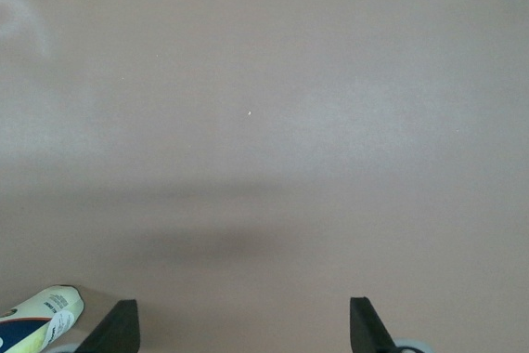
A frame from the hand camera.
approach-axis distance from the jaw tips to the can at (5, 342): 24.3 centimetres
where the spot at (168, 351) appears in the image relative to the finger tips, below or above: below
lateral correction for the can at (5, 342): left
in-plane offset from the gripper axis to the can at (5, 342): 29.9 centimetres to the left and 16.8 centimetres down
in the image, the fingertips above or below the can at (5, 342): above
